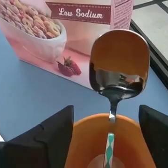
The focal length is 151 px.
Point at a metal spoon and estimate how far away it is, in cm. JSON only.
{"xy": [118, 60], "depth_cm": 11.6}
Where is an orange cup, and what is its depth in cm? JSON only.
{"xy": [128, 140], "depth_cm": 12.6}
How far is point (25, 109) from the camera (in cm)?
23.6
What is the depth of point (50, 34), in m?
0.176
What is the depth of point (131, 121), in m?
0.111
